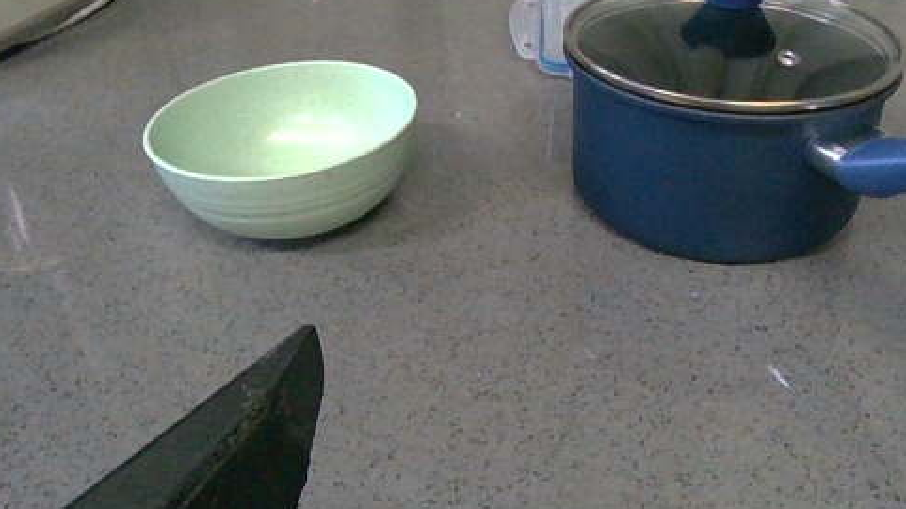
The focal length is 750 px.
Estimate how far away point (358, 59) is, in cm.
60.3
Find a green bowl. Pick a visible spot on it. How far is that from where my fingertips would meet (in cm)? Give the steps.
Where the fingertips would meet: at (613, 347), depth ≈ 10.0 cm
Green bowl: at (287, 149), depth ≈ 44.1 cm
Ahead = object depth - fingertip depth = 44.1 - 10.0 = 34.1 cm
Right of the fingertips ≈ -16.6 cm
Down from the fingertips ≈ -4.0 cm
Straight-line distance = sqrt(ahead^2 + right^2 + down^2) = sqrt(34.1^2 + (-16.6)^2 + (-4.0)^2) = 38.1 cm
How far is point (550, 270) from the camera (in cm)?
36.4
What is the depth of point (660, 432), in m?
0.28
